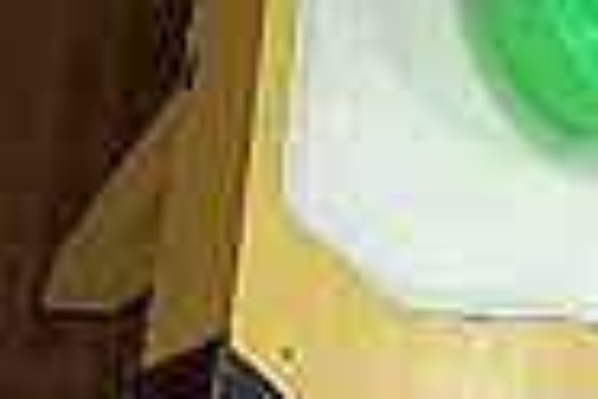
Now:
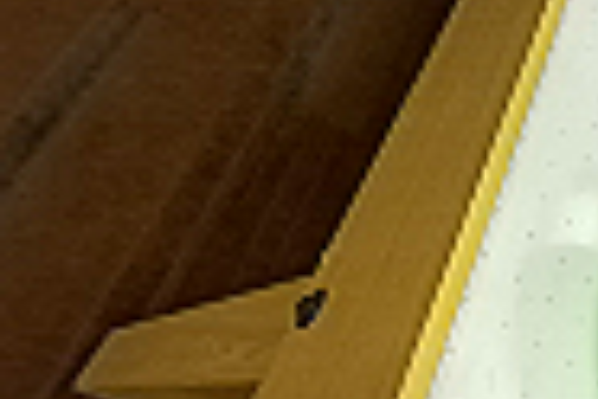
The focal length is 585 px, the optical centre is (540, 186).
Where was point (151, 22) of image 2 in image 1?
out of view
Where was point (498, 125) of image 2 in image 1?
out of view
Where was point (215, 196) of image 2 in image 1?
[103, 109]
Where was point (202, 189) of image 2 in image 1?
[86, 106]
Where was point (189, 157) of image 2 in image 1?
[56, 78]
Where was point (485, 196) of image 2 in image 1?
out of view
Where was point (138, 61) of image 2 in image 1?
out of view
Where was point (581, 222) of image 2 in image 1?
out of view
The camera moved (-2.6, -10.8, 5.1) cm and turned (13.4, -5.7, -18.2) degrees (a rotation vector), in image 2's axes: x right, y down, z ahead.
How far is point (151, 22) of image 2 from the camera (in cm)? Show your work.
Same point in image 1: out of view, so can't triangulate
Depth ≈ 94.9 cm
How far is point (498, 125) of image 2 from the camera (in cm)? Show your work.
Same point in image 1: out of view, so can't triangulate
Depth ≈ 29.8 cm
